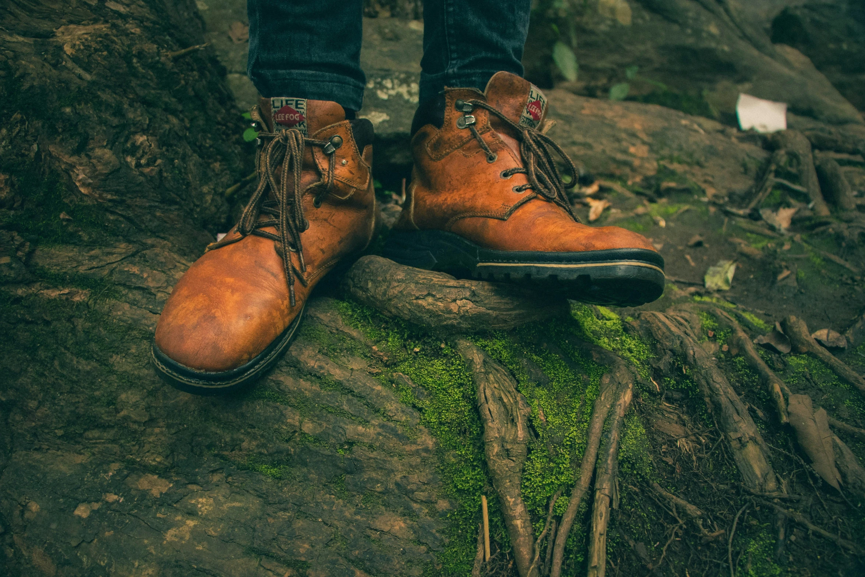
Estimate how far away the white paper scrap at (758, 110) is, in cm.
154.3
